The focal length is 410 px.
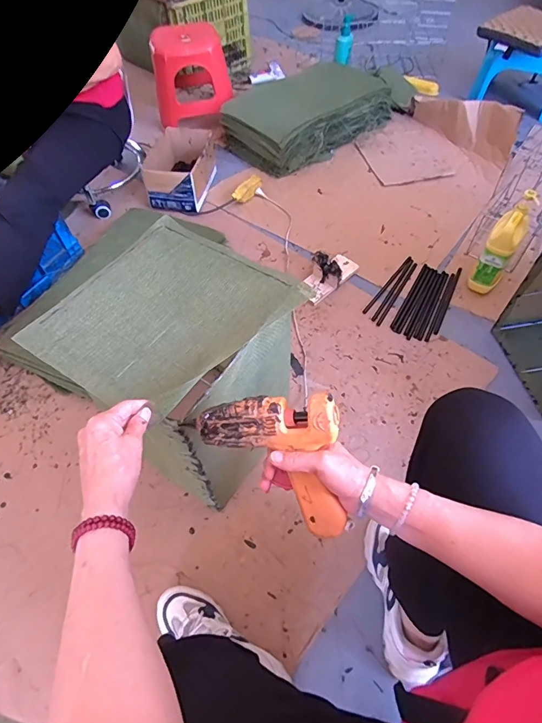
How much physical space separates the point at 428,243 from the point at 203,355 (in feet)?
3.148

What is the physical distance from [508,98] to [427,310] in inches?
54.94

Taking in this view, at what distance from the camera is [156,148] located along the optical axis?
1.423 meters

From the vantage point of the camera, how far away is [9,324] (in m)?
1.109

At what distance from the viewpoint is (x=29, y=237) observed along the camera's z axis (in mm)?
1045

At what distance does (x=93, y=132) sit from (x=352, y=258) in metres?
0.805

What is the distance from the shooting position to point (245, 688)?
0.344 m

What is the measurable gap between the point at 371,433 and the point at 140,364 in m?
0.561

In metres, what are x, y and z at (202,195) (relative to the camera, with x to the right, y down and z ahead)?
(-0.226, -0.549, 1.362)

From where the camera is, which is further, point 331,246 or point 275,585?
point 331,246

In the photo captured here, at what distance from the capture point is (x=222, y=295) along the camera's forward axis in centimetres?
61.1

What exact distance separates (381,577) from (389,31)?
2.140m

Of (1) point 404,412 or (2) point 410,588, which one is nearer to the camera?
(2) point 410,588

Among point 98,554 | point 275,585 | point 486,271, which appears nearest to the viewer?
point 98,554

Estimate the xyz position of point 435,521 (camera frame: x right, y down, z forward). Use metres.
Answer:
(0.162, 0.158, 0.410)

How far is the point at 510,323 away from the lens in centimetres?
104.0

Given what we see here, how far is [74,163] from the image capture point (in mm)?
1108

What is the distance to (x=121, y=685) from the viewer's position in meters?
0.260

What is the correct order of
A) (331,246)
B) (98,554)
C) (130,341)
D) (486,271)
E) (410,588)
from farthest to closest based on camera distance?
(331,246), (486,271), (410,588), (130,341), (98,554)

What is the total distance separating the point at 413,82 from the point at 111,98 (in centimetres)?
126.1

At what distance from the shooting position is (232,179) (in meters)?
1.433

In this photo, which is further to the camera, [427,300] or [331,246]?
[331,246]

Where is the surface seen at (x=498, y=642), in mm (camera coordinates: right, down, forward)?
(331, 409, 604)
